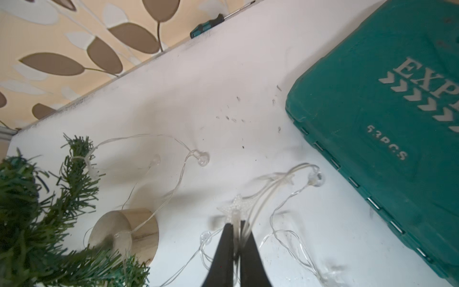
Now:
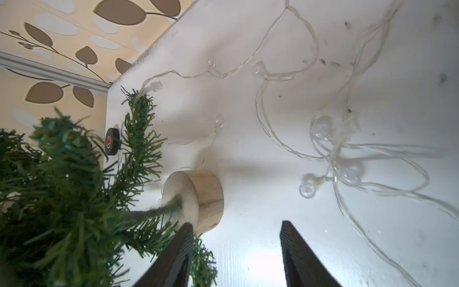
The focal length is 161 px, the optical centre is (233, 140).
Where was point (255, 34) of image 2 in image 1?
[184, 96]
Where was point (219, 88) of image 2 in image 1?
[156, 134]
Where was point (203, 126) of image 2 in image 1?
[140, 167]
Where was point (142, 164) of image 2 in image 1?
[78, 198]
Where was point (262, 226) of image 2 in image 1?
[193, 245]
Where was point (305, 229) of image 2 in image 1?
hidden
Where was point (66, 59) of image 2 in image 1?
out of view
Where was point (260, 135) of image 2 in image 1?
[190, 169]
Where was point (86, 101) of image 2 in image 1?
out of view
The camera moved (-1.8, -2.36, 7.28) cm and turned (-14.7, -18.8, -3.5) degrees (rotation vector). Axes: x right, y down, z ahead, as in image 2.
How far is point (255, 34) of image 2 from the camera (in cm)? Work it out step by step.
In image 1: (184, 96)
Lens distortion: small, but non-square pixels can throw off triangulation
Depth ≈ 23.8 cm
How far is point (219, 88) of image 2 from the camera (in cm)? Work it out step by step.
In image 1: (156, 134)
Lens distortion: small
With the camera's turn undone = (156, 134) rotated by (14.7, 18.8, 3.5) degrees = (214, 91)
Disparity in x = 214 - 219 = -5 px, too small to triangulate
Depth ≈ 27.3 cm
